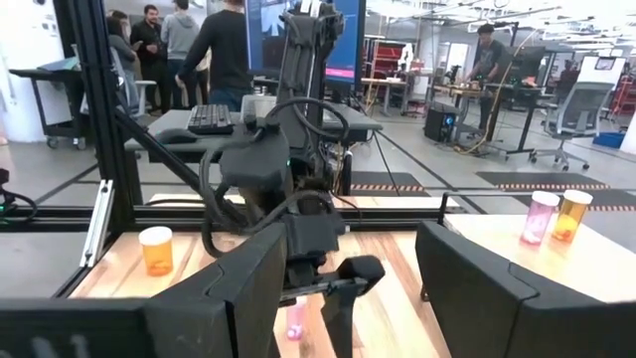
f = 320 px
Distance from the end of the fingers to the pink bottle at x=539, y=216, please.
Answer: 36.3 cm from the fingertips.
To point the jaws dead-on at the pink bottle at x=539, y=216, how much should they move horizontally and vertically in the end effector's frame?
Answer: The alignment correction needed for the pink bottle at x=539, y=216 in the gripper frame is 24.4 cm to the right and 11.6 cm down.
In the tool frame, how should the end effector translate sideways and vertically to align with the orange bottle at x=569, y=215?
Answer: Move 29.9 cm to the right and 12.6 cm down.
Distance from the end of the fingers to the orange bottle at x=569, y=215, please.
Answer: 41.7 cm from the fingertips.
